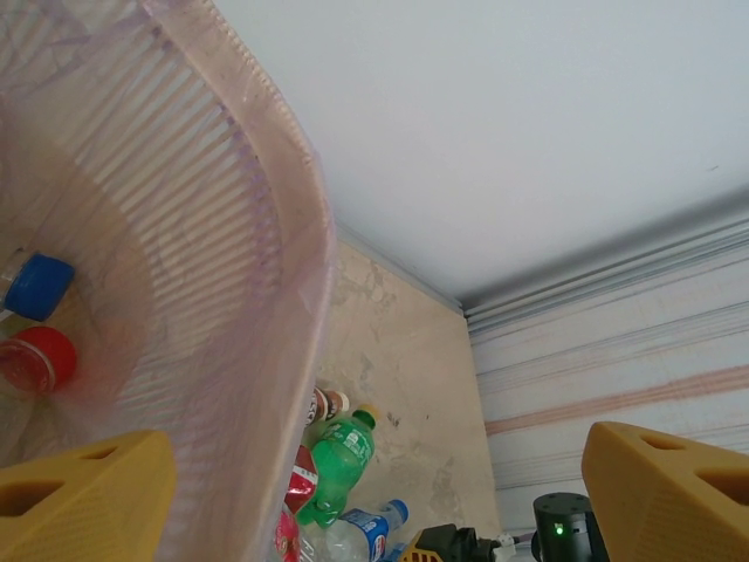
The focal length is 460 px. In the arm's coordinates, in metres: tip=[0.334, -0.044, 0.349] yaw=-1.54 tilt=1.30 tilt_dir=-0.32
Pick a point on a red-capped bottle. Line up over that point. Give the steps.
Red-capped bottle: at (35, 358)
Going straight down, the gripper lands at: (255, 475)
Offset right in the image: about -0.022 m
Offset up in the image: about 0.076 m
Image right, in the arm's axes = (cos(yaw), sin(yaw)) = (cos(-1.54), sin(-1.54)) = (0.031, -1.000)
Image up, in the arm's axes = (-sin(yaw), cos(yaw)) = (1.000, 0.031)
Move = offset right * image right + offset up * image up = -0.022 * (0.031, -1.000) + 0.076 * (1.000, 0.031) = (0.075, 0.024) m
Goal = tip + move = (0.334, -0.044) + (0.075, 0.024) = (0.409, -0.020) m
Length of the move = sqrt(0.075^2 + 0.024^2) = 0.079 m
Lined up before the move (within 0.02 m)? 0.079 >= 0.02, so no
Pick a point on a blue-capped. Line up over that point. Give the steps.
Blue-capped: at (35, 287)
Going straight down, the gripper lands at: (255, 475)
Offset right in the image: about -0.039 m
Offset up in the image: about 0.106 m
Image right, in the arm's axes = (cos(yaw), sin(yaw)) = (cos(-1.54), sin(-1.54)) = (0.031, -1.000)
Image up, in the arm's axes = (-sin(yaw), cos(yaw)) = (1.000, 0.031)
Move = offset right * image right + offset up * image up = -0.039 * (0.031, -1.000) + 0.106 * (1.000, 0.031) = (0.105, 0.042) m
Goal = tip + move = (0.334, -0.044) + (0.105, 0.042) = (0.439, -0.002) m
Length of the move = sqrt(0.105^2 + 0.042^2) = 0.113 m
Lined up before the move (within 0.02 m)? 0.113 >= 0.02, so no
